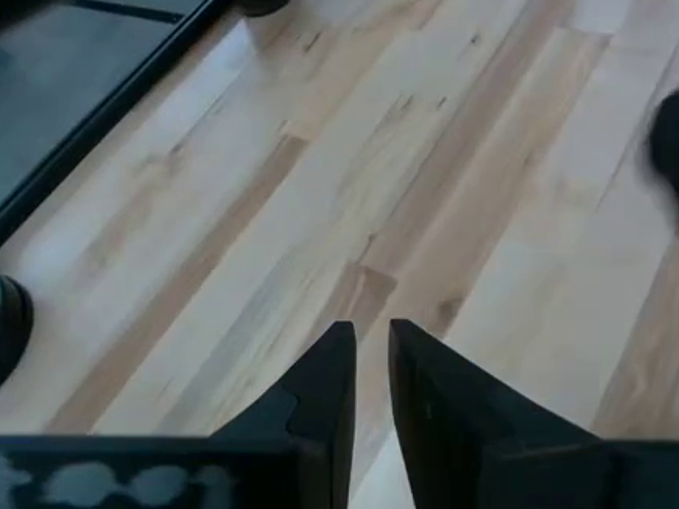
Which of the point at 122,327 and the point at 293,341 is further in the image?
the point at 122,327

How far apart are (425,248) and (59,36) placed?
299.7 centimetres

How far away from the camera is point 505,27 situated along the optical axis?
1.420 ft

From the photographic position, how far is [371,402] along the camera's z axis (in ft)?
0.957

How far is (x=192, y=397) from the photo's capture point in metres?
0.323

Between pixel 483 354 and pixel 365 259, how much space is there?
3.98 inches

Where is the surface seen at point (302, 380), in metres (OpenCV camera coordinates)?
(-0.006, 0.019, 0.076)

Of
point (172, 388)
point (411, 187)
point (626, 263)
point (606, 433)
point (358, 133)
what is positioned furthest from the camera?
point (358, 133)

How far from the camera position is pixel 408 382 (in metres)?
0.086

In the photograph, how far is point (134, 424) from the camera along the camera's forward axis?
32.4cm

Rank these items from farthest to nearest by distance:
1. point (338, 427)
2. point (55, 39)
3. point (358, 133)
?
point (55, 39) > point (358, 133) > point (338, 427)

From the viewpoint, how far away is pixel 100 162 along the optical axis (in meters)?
0.485

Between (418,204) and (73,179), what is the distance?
340 millimetres

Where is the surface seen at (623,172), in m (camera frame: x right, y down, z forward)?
(0.183, -0.053, 0.327)

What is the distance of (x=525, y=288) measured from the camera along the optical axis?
0.995ft

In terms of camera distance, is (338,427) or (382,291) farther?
(382,291)

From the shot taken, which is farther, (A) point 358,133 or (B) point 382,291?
(A) point 358,133

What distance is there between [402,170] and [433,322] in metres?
0.126

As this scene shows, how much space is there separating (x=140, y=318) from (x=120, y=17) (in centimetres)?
270.5

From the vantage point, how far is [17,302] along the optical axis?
1.296ft

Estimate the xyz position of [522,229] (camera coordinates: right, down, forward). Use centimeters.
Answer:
(11.7, -1.6, 32.5)

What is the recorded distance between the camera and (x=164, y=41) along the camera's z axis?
0.546 m

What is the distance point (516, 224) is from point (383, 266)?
0.090 meters
